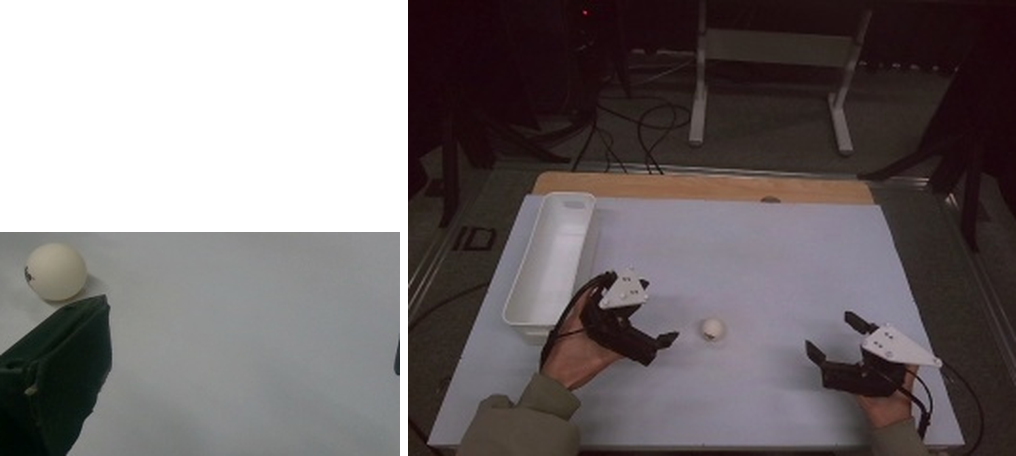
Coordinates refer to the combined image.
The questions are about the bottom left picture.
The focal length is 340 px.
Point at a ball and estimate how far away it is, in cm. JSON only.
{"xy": [56, 273], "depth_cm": 22.0}
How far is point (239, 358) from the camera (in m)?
0.20
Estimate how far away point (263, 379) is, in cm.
19.3
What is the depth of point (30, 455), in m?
0.07
